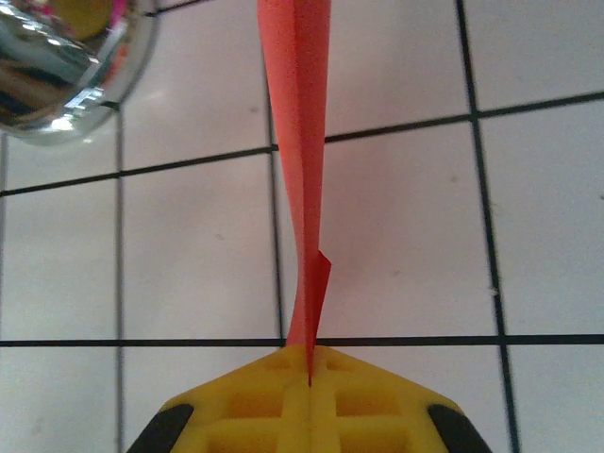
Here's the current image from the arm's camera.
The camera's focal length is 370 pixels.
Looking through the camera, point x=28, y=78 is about 23.3 centimetres away.
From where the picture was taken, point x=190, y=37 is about 22.2 centimetres away.
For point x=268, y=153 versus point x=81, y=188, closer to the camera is point x=268, y=153.
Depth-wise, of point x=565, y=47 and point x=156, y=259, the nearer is point x=565, y=47.
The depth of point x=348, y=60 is 19.1 centimetres.
